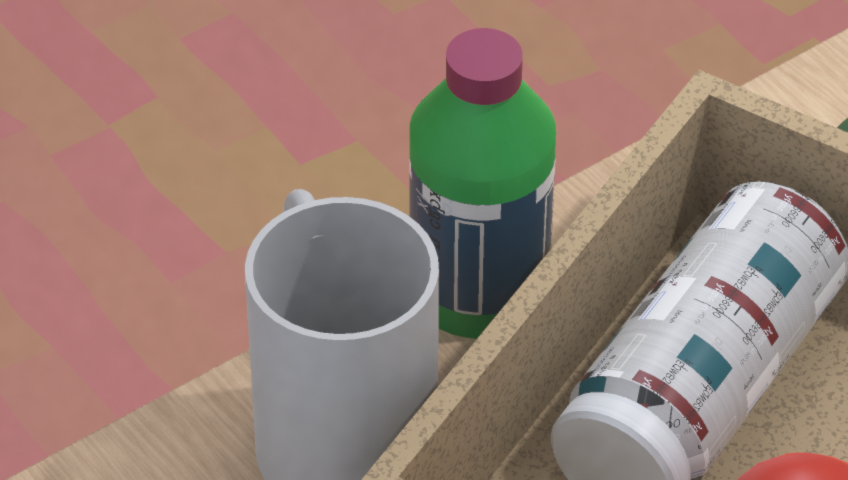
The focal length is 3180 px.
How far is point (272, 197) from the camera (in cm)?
221.9
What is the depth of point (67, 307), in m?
2.15
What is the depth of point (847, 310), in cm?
132.9
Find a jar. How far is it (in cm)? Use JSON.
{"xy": [704, 340], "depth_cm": 123.9}
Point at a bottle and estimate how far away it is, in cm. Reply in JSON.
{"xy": [482, 178], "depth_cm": 125.3}
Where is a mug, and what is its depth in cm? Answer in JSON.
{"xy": [338, 378], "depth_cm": 119.5}
